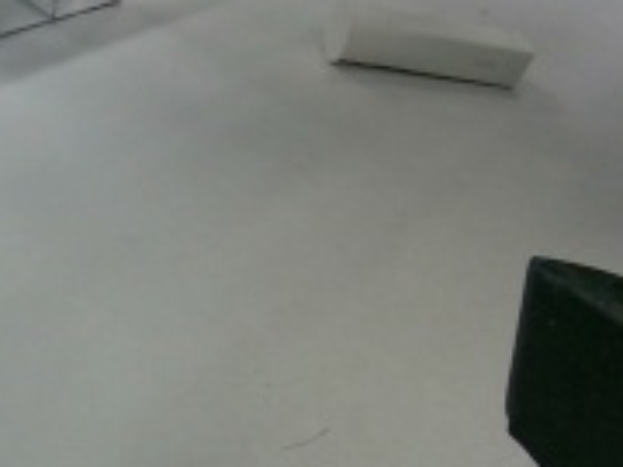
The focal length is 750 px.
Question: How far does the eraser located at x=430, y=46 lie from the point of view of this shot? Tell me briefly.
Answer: The eraser located at x=430, y=46 has a depth from the camera of 0.343 m.

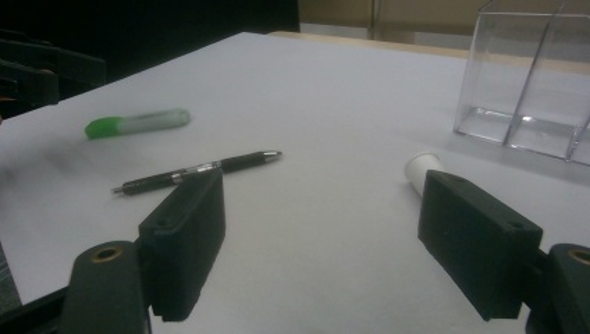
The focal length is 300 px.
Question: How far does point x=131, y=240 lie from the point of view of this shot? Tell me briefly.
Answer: Point x=131, y=240 has a depth from the camera of 0.220 m.

